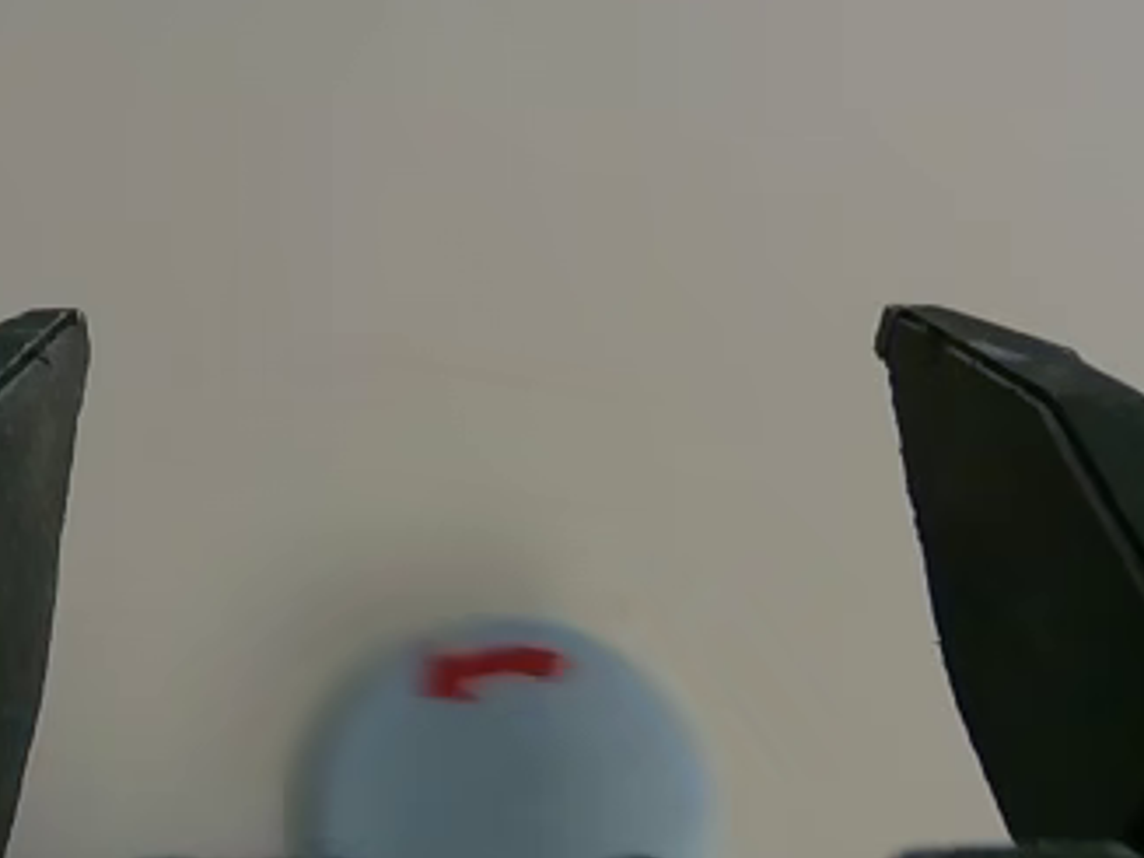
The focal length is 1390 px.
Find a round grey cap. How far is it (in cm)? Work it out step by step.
Pixel: (505, 758)
Edges: (299, 772), (704, 772)
Size in pixels = 704 - 299 = 405 px
True size ≈ 5.0 cm
Depth = focal length * true size / size in pixels = 1390 * 5.0 / 405 = 17.2 cm
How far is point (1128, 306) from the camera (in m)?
0.21
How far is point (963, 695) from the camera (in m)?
0.10
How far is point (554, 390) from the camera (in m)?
0.21
